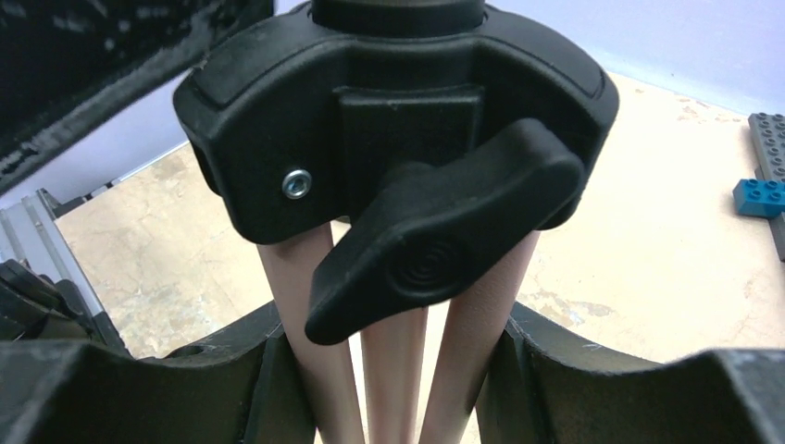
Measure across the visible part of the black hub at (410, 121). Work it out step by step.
Real size ≈ 5.6 cm
Edge pixels: (242, 234), (550, 29)
Size in pixels = √((550 - 242)² + (234 - 29)²) = 370 px
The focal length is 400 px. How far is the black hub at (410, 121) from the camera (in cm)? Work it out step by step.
Depth = focal length · real size / size in pixels = 400 · 5.6 / 370 = 6.1 cm
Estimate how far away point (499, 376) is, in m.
0.090
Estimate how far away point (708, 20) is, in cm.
50.4
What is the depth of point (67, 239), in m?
0.492
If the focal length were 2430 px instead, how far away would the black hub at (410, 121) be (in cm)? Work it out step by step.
Depth = focal length · real size / size in pixels = 2430 · 5.6 / 370 = 36.8 cm
